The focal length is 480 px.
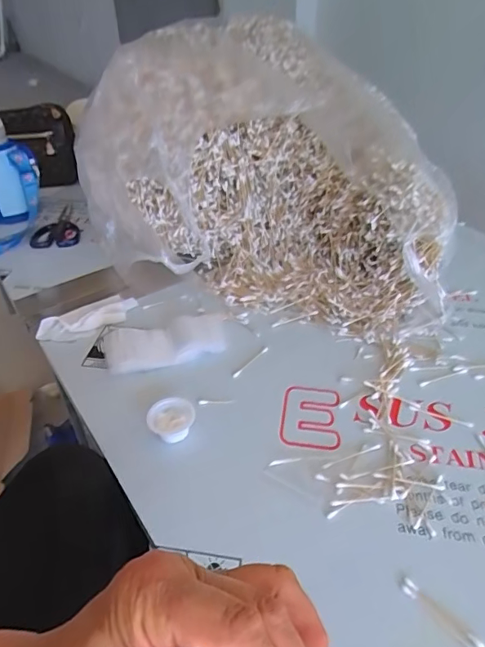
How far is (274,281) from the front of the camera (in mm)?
773

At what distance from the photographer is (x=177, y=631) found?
0.172m

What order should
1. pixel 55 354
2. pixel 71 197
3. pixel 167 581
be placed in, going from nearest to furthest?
pixel 167 581
pixel 55 354
pixel 71 197

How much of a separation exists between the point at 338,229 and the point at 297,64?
271 mm

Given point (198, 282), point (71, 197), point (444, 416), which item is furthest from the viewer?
point (71, 197)

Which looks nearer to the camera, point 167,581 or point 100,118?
point 167,581

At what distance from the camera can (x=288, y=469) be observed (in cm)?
51.8

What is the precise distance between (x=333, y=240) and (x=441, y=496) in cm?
44.0

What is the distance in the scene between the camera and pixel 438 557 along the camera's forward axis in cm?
44.6

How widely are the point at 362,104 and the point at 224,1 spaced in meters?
1.419

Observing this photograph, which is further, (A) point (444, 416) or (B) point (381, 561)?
(A) point (444, 416)

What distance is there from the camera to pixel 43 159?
3.581 ft

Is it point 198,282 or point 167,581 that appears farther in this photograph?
point 198,282

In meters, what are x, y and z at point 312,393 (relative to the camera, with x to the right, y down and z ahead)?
(0.089, 0.089, 0.603)

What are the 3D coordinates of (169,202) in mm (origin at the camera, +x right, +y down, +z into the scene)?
(-115, -190, 746)

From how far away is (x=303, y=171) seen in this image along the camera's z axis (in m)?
0.809

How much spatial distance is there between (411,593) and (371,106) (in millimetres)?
756

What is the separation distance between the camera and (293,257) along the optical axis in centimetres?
82.1

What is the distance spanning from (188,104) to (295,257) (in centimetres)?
29.6

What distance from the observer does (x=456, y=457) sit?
0.527 metres

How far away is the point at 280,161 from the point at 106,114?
0.285 m

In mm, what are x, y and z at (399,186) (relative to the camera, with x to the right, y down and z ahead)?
(218, -190, 659)

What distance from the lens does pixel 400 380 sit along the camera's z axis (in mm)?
606
